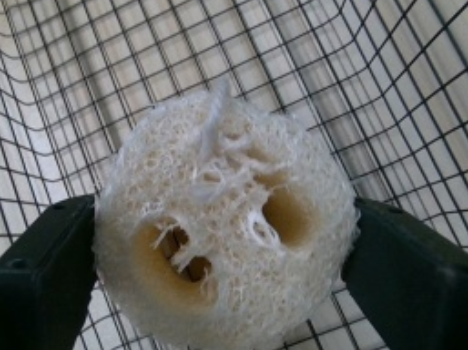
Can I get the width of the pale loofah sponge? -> ~4.9 centimeters
